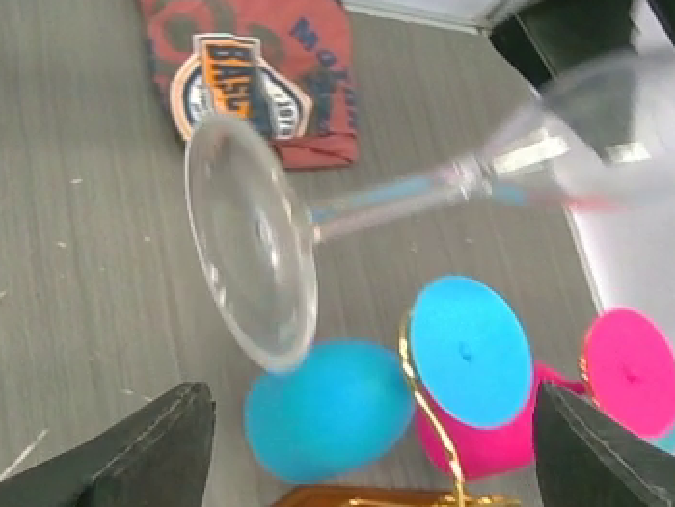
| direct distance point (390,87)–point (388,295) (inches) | 9.5 |
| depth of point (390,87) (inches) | 32.1 |
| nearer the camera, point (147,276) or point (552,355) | point (147,276) |
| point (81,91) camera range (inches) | 25.4 |
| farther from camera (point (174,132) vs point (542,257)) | point (542,257) |
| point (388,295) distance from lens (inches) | 27.6 |
